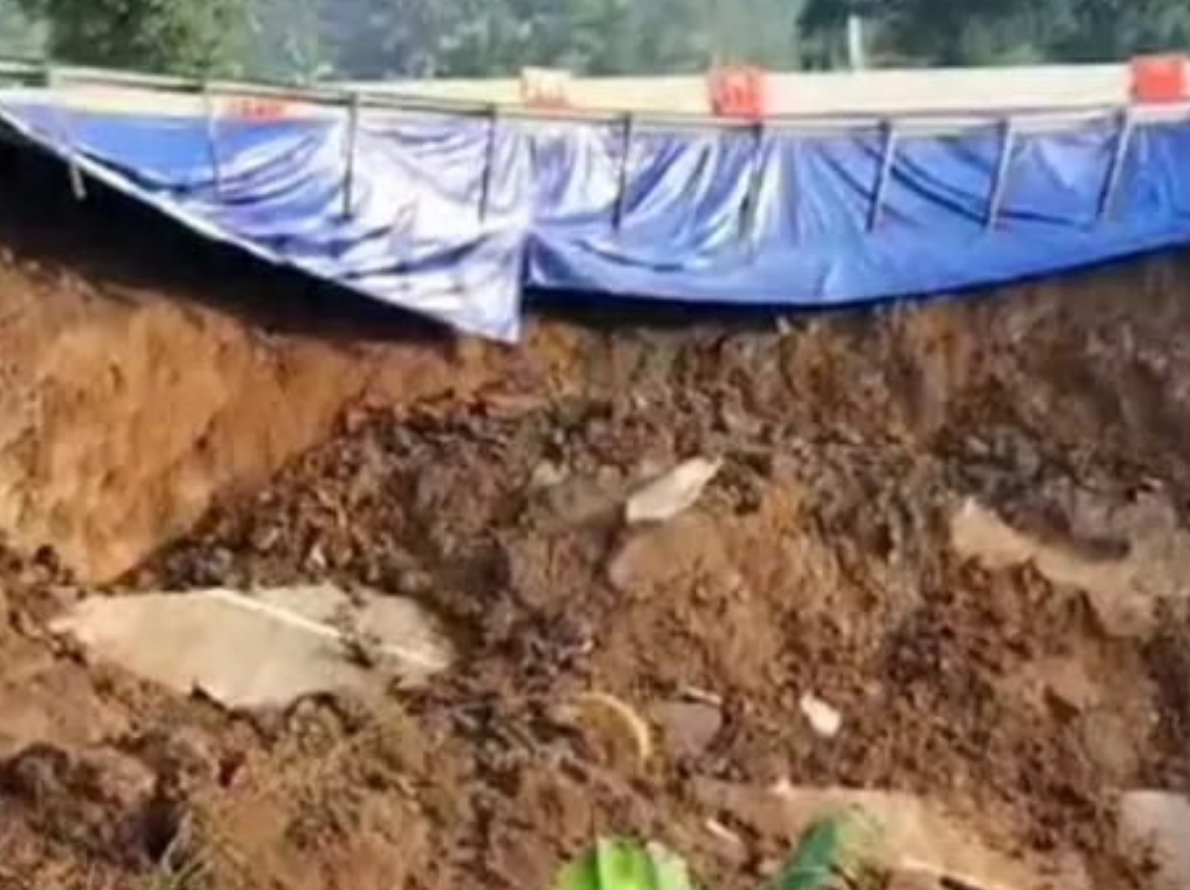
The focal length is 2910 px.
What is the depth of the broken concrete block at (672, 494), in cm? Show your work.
Edges: (624, 521), (723, 460)
Physical size ~ 44.0 cm
Size in pixels = sqrt((723 - 624)**2 + (521 - 460)**2) = 116 px
Distance from the camera = focal length * physical size / size in pixels = 2910 * 44.0 / 116 = 1103.8 cm
